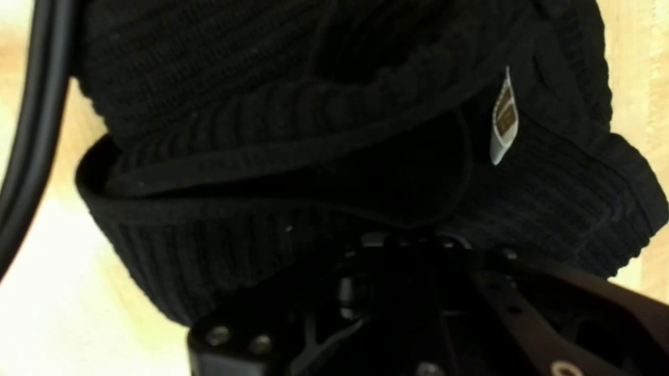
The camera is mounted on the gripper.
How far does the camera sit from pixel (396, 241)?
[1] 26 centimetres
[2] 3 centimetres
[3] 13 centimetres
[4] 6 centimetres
[3]
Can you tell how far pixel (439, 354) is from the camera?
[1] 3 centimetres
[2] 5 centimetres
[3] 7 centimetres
[3]
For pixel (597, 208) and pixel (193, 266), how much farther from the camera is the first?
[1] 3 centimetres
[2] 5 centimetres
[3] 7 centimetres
[1]
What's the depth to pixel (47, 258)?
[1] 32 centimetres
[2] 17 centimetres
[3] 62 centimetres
[2]
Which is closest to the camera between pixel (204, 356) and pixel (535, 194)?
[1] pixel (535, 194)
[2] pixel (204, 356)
[2]
